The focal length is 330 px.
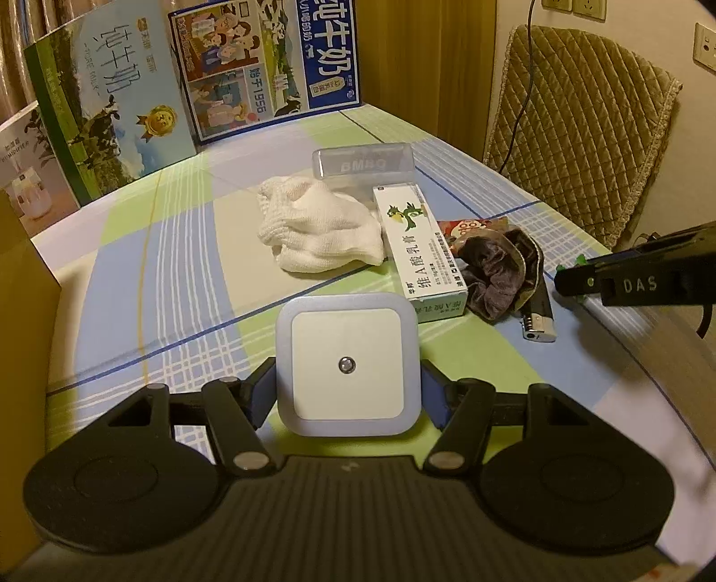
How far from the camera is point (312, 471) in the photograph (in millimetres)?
58

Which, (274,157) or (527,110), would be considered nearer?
(274,157)

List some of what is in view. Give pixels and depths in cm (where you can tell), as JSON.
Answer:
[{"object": "white square night light", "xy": [346, 364], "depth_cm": 13.1}, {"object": "white cloth", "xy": [313, 228], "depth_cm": 22.3}, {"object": "white ointment box", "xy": [418, 250], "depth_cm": 21.5}, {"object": "clear plastic case", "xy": [362, 163]}, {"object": "cardboard box", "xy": [22, 286]}, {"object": "dark scrunchie", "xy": [501, 273], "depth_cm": 18.3}]

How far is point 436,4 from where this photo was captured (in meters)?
0.520

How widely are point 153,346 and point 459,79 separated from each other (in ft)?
2.762

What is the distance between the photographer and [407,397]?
0.127 meters

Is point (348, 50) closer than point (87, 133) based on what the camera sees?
No

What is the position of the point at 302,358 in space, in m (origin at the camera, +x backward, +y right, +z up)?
(-0.132, -0.019, -0.030)

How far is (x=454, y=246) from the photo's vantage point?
21.3 centimetres

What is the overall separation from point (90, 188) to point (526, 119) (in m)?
0.869

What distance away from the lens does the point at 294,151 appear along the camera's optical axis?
396mm

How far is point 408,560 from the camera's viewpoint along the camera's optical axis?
36mm

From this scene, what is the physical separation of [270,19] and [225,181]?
0.268m

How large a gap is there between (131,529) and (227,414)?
4.4 cm

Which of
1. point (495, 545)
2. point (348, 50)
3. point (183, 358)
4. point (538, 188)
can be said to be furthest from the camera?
point (538, 188)

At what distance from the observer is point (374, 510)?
4.7cm

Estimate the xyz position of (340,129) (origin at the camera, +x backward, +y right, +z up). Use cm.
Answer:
(-44.1, -1.3, 22.1)

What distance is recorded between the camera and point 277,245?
23.4cm
